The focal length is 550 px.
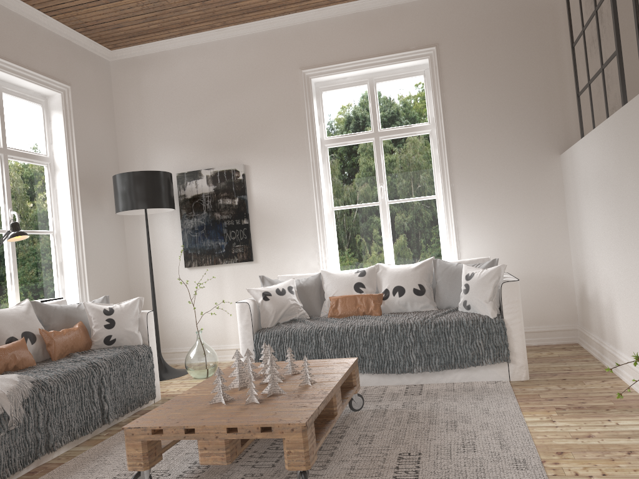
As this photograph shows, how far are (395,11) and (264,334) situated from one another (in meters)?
3.01

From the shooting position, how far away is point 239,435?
84.0 inches

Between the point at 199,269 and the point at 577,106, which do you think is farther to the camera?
the point at 199,269

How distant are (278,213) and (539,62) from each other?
2564 mm

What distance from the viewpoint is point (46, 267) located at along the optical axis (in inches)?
183

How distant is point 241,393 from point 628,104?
93.9 inches

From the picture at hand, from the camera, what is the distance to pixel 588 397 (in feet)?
9.92

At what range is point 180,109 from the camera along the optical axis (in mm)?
5312

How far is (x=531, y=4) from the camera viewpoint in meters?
4.57

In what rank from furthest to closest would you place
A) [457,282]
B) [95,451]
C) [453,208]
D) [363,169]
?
[363,169], [453,208], [457,282], [95,451]

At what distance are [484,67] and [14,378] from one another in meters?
4.08

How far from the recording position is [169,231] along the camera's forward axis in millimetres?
5341

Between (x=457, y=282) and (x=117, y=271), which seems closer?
(x=457, y=282)

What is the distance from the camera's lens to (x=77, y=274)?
476 cm

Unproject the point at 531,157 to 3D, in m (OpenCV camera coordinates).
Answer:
(1.75, -0.68, 4.57)

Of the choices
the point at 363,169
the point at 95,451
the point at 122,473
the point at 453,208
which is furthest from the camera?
the point at 363,169

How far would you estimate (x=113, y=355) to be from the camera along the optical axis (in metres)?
3.49

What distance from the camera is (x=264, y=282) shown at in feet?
14.0

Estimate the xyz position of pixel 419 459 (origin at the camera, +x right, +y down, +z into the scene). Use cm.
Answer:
(43, 95, 238)

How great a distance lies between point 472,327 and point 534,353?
1018 millimetres

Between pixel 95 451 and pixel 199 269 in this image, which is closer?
pixel 95 451

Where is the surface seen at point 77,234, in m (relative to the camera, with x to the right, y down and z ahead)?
(-2.10, -0.04, 4.79)

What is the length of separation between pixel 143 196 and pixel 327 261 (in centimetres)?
168
